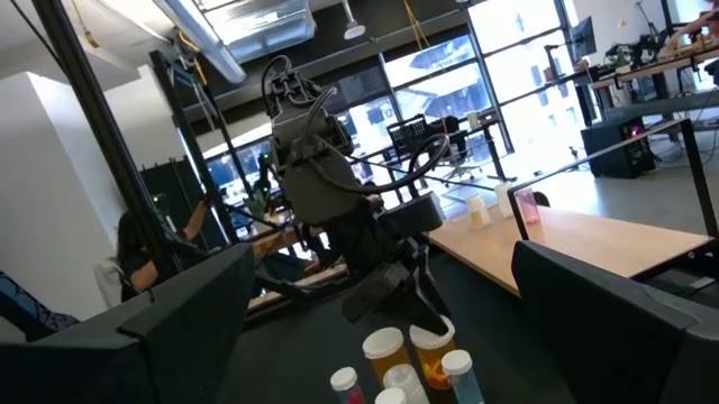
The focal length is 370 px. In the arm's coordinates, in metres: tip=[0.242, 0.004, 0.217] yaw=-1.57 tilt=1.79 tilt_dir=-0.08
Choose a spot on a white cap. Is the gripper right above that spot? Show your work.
White cap: at (457, 359)
Spot straight below the gripper: below the image
Error right in the image ~ 0.024 m
Error up in the image ~ 0.196 m
Image right, in the arm's axes = (cos(yaw), sin(yaw)) = (cos(-1.57), sin(-1.57)) = (0.001, -1.000)
Image up, in the arm's axes = (-sin(yaw), cos(yaw)) = (1.000, 0.001)
Move = error right * image right + error up * image up = 0.024 * (0.001, -1.000) + 0.196 * (1.000, 0.001) = (0.196, -0.024) m
Target = tip + move = (0.242, 0.004) + (0.196, -0.024) = (0.438, -0.020) m
Length of the move = sqrt(0.196**2 + (-0.024)**2) = 0.197 m
Lined up (within 0.02 m)? 0.197 >= 0.02, so no
